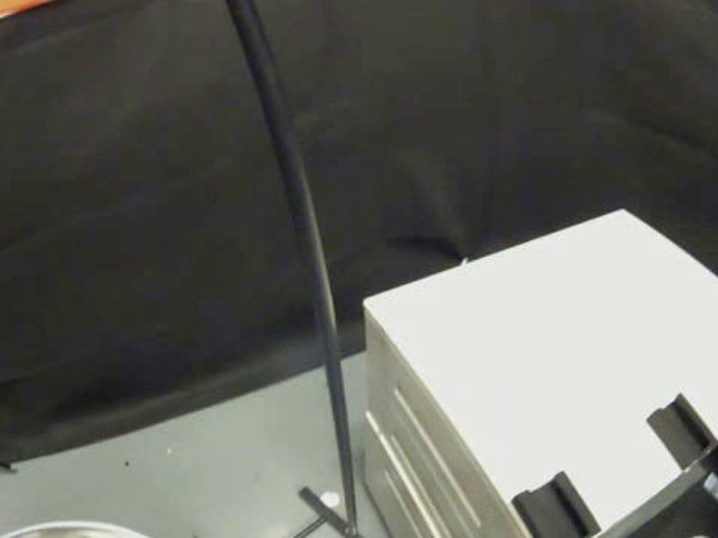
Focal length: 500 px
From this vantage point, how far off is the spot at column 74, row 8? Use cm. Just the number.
59.6
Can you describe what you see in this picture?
A white-topped cabinet and a thin dark pole stand on a grey floor in front of a black curtain-like backdrop, with black gripper parts at the lower right and a rounded rim at the lower left.
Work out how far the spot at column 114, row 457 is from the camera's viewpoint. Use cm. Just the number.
104.2
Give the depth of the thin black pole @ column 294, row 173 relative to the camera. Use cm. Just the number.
36.3
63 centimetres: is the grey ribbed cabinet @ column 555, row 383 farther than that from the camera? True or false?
False
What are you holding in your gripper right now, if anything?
I can't see anything held in my gripper.
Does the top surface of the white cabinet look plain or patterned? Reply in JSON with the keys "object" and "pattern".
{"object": "white cabinet top", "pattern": "plain"}
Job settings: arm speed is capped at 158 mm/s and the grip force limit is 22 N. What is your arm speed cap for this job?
158 mm/s
